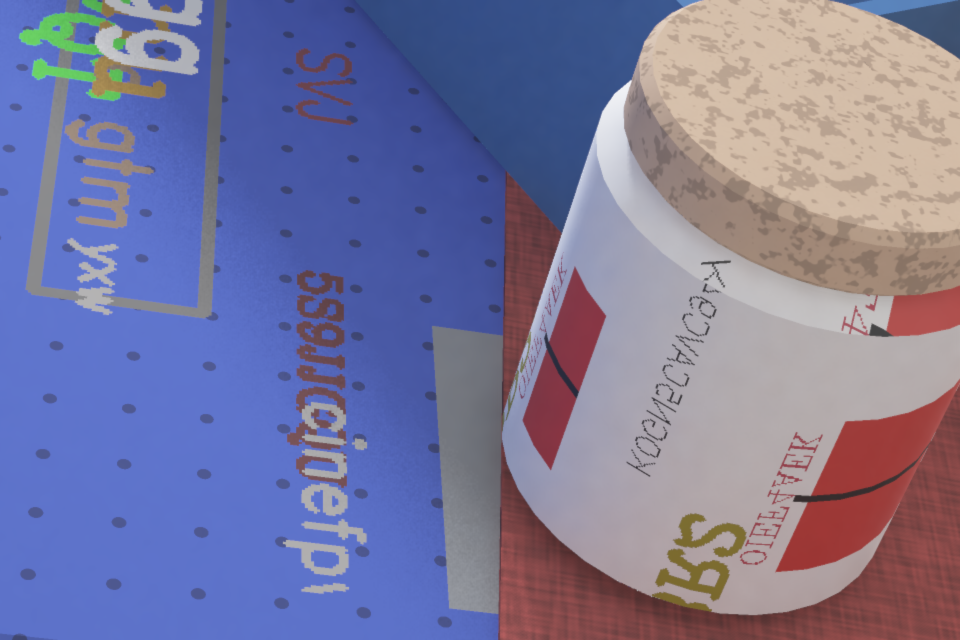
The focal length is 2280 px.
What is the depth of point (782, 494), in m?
0.43
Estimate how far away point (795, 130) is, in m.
0.42
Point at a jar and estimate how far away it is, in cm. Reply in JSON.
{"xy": [749, 307], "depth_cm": 40.8}
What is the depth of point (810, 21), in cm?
44.8
